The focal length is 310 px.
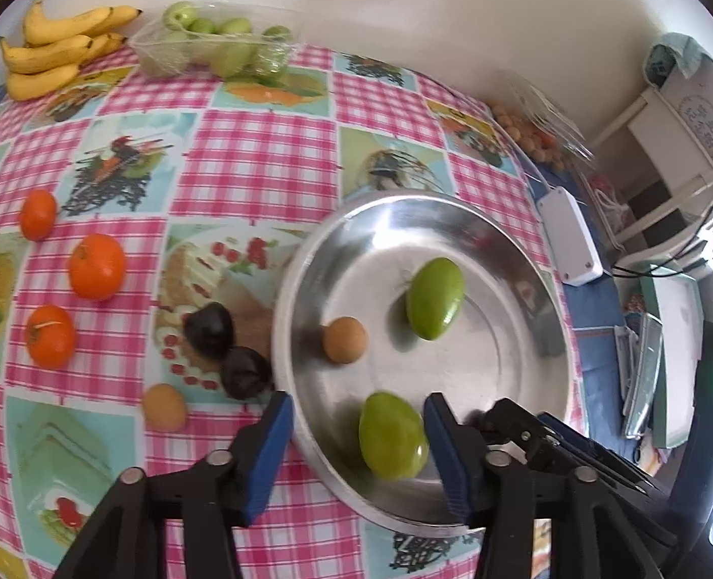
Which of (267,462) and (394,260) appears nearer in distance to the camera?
(267,462)

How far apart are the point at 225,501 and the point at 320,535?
12.0cm

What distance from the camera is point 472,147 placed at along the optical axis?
331 millimetres

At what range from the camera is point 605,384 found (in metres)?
0.274

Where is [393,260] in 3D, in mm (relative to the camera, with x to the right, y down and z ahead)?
(27, -21, 225)

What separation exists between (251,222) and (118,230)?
98 mm

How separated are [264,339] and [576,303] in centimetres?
33.9

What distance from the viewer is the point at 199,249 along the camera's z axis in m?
0.181

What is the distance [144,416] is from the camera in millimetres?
124

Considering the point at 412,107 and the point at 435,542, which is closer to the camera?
the point at 435,542

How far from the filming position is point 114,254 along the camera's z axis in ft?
0.448

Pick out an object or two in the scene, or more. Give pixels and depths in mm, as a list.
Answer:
- checked desk (259, 153): 226 mm
- green mango (393, 436): 140 mm

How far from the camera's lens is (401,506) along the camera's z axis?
13.9 cm

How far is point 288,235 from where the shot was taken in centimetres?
20.6

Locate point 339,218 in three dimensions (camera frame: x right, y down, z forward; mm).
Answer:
(-10, -43, 184)

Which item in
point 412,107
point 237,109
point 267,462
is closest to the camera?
point 267,462

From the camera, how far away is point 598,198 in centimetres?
44.0

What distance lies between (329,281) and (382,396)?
0.078 metres
